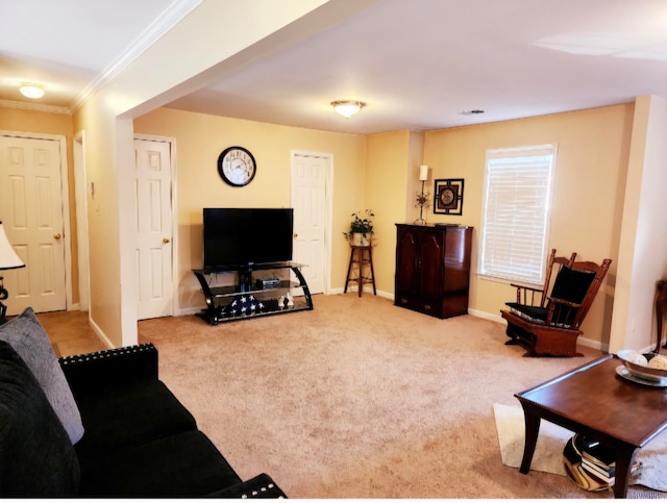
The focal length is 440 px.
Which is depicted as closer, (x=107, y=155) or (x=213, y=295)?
(x=107, y=155)

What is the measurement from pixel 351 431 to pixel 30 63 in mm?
3569

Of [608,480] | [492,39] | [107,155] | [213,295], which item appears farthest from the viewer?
[213,295]

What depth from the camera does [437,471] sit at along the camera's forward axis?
238 cm

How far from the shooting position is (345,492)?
7.21 feet

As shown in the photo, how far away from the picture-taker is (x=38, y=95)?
13.2 feet

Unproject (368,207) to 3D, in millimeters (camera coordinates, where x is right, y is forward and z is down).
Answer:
(535, 6750, -671)

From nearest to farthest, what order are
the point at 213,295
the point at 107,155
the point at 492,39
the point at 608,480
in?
1. the point at 608,480
2. the point at 492,39
3. the point at 107,155
4. the point at 213,295

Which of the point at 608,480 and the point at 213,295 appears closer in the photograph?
the point at 608,480

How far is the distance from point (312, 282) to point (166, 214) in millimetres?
2291

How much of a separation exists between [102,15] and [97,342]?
3.09 m

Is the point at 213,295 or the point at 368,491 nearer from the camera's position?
the point at 368,491

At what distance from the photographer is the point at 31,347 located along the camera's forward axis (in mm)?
1651

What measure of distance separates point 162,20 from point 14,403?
83.9 inches

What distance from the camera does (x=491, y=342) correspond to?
4.58 metres

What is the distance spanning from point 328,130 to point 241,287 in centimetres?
257

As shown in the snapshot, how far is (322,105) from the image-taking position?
451cm

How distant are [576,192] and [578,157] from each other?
35 cm

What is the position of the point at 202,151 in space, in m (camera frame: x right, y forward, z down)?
(-1.56, 5.26, -1.19)

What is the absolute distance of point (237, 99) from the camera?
432 cm

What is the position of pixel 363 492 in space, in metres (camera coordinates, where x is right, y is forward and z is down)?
(0.15, 2.19, 1.20)

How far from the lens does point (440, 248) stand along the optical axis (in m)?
5.35

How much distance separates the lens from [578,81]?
3424mm
